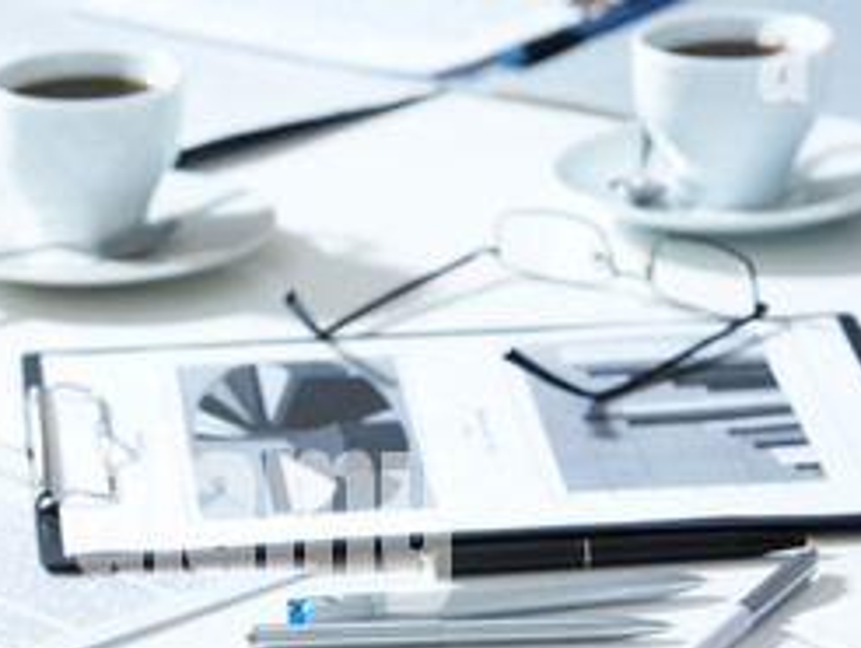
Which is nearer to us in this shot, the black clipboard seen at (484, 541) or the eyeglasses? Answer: The black clipboard.
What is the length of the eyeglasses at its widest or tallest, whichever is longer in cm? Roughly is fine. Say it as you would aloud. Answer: Twenty centimetres.
